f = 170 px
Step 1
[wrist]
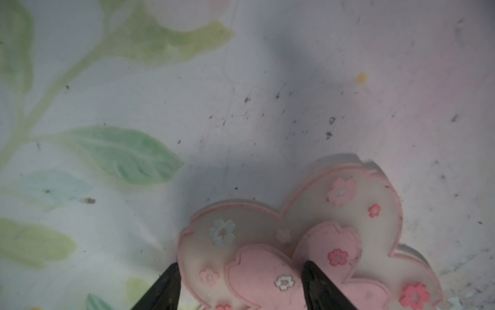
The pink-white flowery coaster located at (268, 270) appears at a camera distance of 9.7 centimetres.
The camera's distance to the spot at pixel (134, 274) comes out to 9.5 centimetres.
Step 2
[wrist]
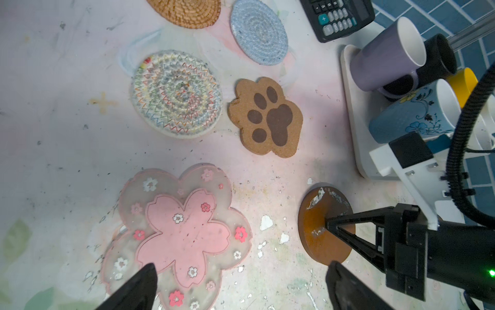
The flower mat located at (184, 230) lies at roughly 19.3 centimetres from the camera.
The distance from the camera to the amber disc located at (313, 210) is 25.8 centimetres.
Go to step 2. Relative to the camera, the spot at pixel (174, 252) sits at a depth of 18.6 centimetres.
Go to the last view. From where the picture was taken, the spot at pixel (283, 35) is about 30.0 centimetres away.
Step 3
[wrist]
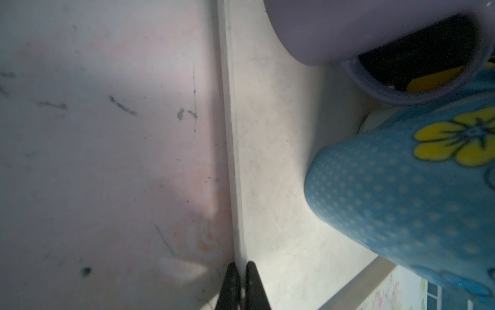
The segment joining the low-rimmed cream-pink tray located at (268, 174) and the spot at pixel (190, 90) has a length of 5.7 centimetres.
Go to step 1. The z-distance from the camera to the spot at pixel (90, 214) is 8.6 centimetres.
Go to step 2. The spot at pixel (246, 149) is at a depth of 24.1 centimetres.
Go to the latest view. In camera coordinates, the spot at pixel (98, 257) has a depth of 6.3 centimetres.
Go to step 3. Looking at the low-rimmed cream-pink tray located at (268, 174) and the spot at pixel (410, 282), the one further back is the spot at pixel (410, 282).
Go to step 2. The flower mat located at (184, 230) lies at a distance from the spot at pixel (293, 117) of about 22.1 centimetres.
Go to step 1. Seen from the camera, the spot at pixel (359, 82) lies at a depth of 7.8 centimetres.
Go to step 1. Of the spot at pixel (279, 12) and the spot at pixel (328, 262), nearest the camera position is the spot at pixel (279, 12).
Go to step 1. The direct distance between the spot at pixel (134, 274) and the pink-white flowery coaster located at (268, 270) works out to 7.3 centimetres.
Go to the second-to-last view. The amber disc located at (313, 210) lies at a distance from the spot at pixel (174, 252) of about 19.4 centimetres.
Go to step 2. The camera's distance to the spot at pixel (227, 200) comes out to 21.7 centimetres.
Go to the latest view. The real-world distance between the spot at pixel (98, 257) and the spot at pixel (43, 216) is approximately 2.2 centimetres.
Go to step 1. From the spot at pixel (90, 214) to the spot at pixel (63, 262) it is 3.2 centimetres.
